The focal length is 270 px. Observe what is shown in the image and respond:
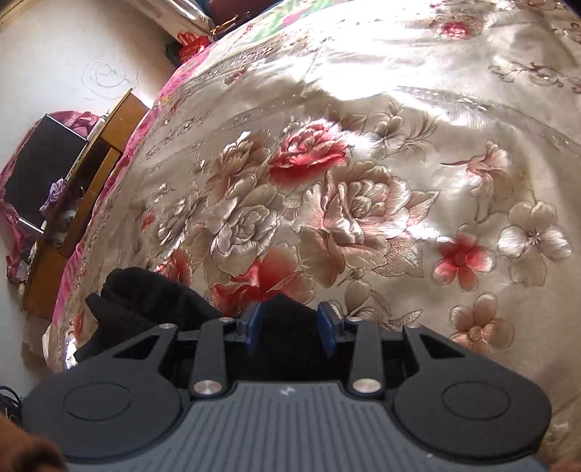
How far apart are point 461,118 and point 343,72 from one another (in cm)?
17.9

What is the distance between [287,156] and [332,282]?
15.4cm

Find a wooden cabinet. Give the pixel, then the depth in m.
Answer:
(73, 203), 1.098 m

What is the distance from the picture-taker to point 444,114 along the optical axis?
0.188 metres

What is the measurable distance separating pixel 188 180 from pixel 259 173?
0.515 feet

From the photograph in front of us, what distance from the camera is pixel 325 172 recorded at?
0.774ft

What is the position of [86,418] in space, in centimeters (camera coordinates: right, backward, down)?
(-4.3, -3.7, 3.7)

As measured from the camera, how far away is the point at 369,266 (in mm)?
174

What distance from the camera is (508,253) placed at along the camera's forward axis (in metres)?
0.122

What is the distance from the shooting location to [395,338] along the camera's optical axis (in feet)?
0.268

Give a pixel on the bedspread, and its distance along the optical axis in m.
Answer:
(363, 163), 0.217 m

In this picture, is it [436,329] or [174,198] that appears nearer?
[436,329]

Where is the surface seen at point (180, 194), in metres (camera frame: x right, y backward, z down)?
(-0.159, -0.382, -0.076)

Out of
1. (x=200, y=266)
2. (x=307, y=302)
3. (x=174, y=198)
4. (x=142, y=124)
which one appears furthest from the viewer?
(x=142, y=124)

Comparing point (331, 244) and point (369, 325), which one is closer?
point (369, 325)

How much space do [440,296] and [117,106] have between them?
1704 mm

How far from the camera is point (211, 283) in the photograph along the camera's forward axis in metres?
0.255

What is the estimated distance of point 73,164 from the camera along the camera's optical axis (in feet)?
4.164

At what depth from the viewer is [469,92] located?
0.182 meters
